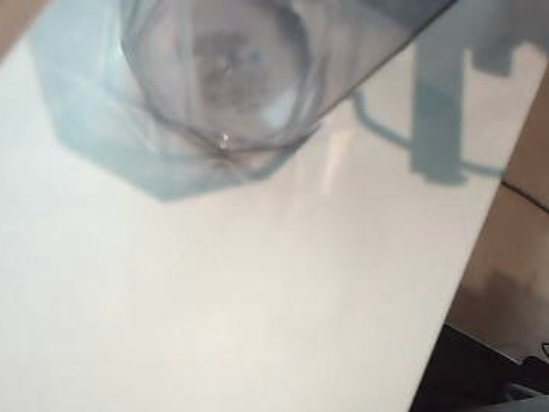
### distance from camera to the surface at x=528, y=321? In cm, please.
About 102.8 centimeters.

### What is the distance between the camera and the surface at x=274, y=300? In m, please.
Close to 0.208 meters.

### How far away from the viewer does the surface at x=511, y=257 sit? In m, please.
Approximately 1.049 meters.

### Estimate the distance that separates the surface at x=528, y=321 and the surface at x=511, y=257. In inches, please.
The distance is about 4.0 inches.

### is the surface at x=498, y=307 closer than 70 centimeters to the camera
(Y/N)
N

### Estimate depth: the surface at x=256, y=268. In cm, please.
That's 21.0 centimeters.

